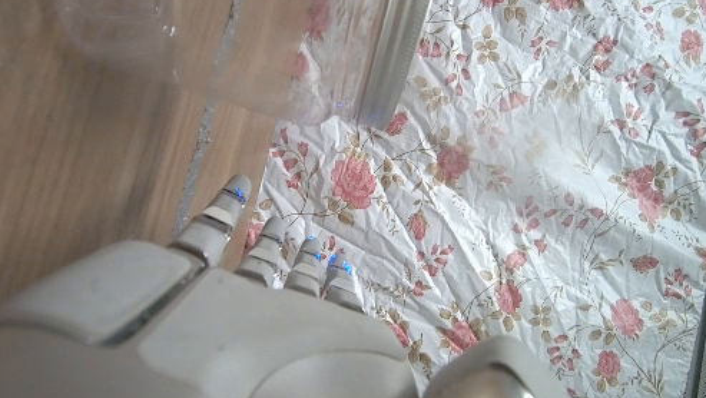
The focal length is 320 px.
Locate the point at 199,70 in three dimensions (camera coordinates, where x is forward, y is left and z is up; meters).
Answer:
(0.216, 0.102, 0.078)

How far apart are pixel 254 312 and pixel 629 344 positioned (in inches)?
30.27

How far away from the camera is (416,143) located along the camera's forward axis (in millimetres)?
570

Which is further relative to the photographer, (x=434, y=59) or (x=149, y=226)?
(x=434, y=59)

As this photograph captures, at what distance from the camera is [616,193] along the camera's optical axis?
594 millimetres

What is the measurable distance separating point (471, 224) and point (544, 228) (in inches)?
5.38

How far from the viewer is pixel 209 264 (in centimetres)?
9.8

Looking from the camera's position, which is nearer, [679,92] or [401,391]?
[401,391]

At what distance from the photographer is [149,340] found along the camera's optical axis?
5.9cm

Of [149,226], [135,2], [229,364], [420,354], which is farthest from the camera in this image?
[420,354]

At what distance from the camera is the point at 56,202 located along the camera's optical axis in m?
0.130

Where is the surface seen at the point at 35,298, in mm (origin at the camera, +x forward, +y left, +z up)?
(59, 60, -17)

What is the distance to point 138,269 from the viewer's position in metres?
0.073

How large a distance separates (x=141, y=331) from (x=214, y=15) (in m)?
0.204

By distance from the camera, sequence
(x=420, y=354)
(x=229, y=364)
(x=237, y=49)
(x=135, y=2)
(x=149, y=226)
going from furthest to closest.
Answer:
(x=420, y=354) → (x=237, y=49) → (x=149, y=226) → (x=135, y=2) → (x=229, y=364)

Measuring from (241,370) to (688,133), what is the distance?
33.66 inches

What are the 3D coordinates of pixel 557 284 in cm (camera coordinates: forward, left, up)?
(57.9, -37.0, -14.4)

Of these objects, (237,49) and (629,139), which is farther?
(629,139)

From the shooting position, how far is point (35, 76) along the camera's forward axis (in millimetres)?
110

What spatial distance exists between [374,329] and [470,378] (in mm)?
27

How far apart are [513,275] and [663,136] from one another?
0.369 metres

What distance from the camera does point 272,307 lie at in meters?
0.077

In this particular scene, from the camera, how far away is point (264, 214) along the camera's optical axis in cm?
54.0
